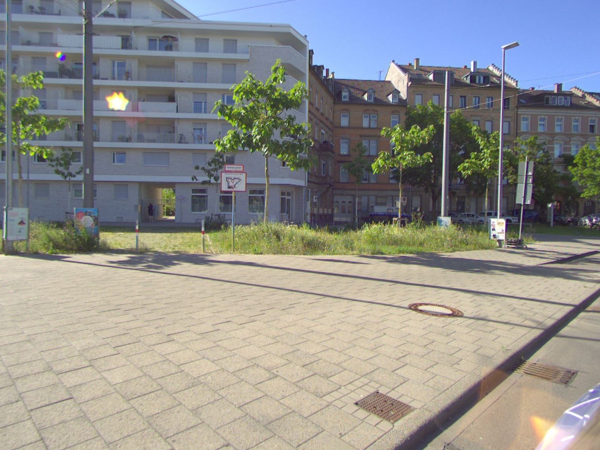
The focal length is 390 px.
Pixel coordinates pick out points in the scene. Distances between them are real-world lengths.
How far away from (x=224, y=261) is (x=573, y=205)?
63782 millimetres

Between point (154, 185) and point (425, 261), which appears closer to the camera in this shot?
point (425, 261)

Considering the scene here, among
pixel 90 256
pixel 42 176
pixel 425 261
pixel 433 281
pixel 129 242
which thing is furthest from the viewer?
pixel 42 176

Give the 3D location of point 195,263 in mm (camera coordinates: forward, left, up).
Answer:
(8995, 2462, -883)

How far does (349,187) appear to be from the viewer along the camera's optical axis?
53738mm

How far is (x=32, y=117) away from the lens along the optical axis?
11906mm

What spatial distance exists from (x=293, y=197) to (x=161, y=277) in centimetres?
3391

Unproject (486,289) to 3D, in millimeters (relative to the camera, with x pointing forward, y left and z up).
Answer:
(7685, -3487, -1158)

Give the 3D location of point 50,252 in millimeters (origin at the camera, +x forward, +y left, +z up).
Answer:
(10156, 6855, -718)

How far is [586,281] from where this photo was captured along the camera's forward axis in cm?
937

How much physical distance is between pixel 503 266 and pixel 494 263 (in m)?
0.56

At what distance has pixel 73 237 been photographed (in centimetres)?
1085

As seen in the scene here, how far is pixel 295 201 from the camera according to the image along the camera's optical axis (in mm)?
41264

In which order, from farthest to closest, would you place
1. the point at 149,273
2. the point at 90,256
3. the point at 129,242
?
the point at 129,242
the point at 90,256
the point at 149,273

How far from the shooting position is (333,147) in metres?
47.5

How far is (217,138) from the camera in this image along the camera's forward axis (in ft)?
45.3

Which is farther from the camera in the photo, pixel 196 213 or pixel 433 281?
pixel 196 213

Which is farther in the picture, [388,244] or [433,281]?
[388,244]

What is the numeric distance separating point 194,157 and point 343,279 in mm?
31101

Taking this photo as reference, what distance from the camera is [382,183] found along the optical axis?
54.6m

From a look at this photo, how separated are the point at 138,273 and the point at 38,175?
112 feet

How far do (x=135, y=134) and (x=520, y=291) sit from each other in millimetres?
34762

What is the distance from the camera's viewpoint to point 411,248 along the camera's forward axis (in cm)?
1381
